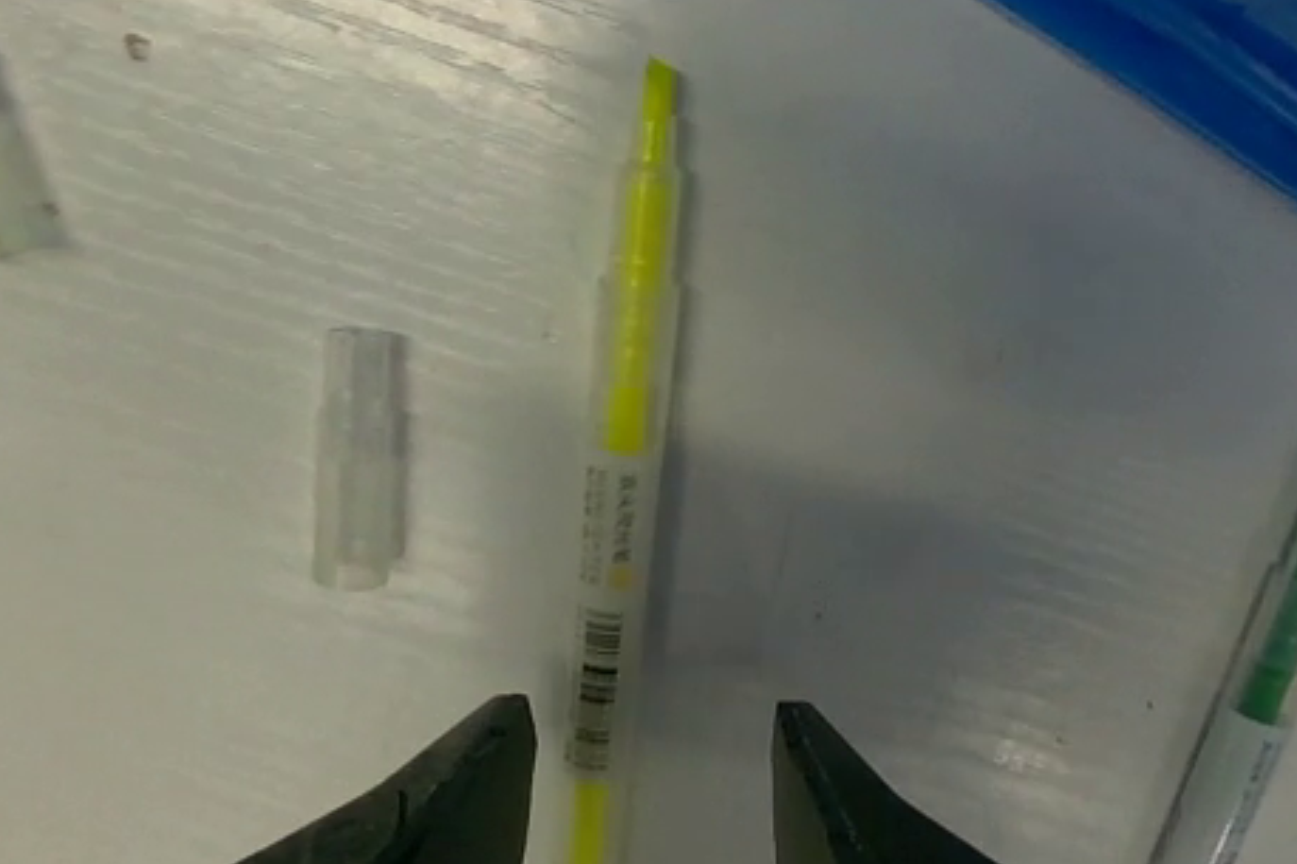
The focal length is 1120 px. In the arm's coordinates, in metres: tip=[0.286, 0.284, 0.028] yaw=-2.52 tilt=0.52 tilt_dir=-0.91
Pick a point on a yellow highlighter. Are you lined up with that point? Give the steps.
Yellow highlighter: pixel (638, 324)
Where the gripper would land: (652, 689)
Offset right in the picture ≈ -0.001 m
Offset up in the picture ≈ 0.052 m
Picture right, in the arm's axes = (cos(yaw), sin(yaw)) = (cos(-2.52), sin(-2.52)) = (-0.813, -0.582)
Picture up, in the arm's axes = (-sin(yaw), cos(yaw)) = (0.582, -0.813)
Move = offset right × picture right + offset up × picture up = -0.001 × (-0.813, -0.582) + 0.052 × (0.582, -0.813) = (0.031, -0.042) m
Target = tip + move = (0.286, 0.284) + (0.031, -0.042) = (0.317, 0.242) m
Distance to move = √(0.031² + (-0.042)²) = 0.052 m
Lined up (within 0.02 m)? 0.052 ≥ 0.02, so no
